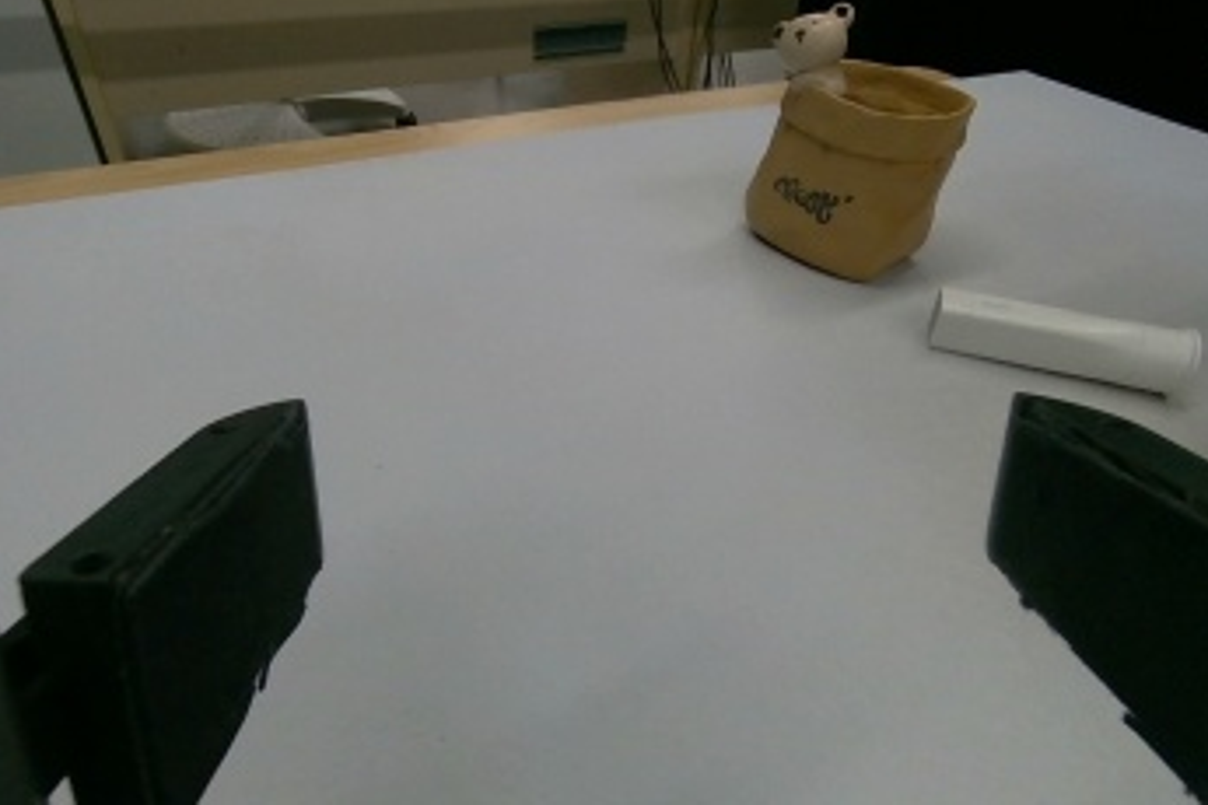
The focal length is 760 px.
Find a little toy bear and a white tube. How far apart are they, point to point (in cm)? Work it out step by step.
Little toy bear: at (810, 40), depth ≈ 30.9 cm
White tube: at (1069, 341), depth ≈ 28.3 cm
Offset in the image plane ≈ 15.4 cm
Depth offset = 30.9 - 28.3 = 2.6 cm
Total distance = sqrt(offset in the image plane^2 + depth offset^2) = sqrt(15.4^2 + 2.6^2) = 15.6 cm
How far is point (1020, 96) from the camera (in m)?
0.588
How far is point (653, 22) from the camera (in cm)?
157.7
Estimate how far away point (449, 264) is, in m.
0.340
